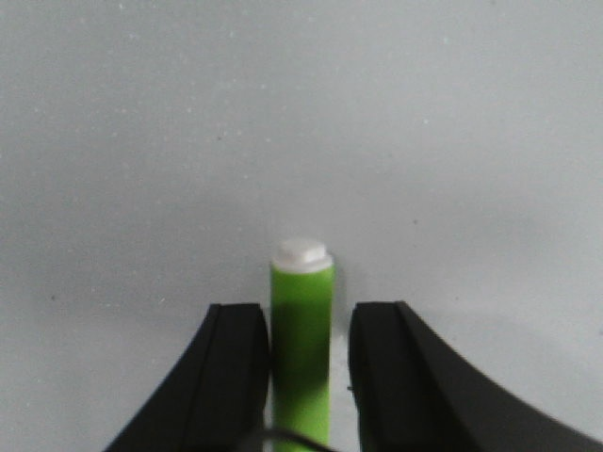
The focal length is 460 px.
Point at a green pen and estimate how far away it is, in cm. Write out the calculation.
Pixel: (302, 272)
Opposite edges: (296, 431), (303, 238)
Apparent size = sqrt((303 - 296)^2 + (431 - 238)^2) = 193 px
Physical size: about 5.1 cm
Distance from the camera = focal length * physical size / apparent size = 460 * 5.1 / 193 = 12.2 cm
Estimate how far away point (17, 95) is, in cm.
11.2
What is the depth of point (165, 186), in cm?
11.8
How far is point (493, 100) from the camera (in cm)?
11.6
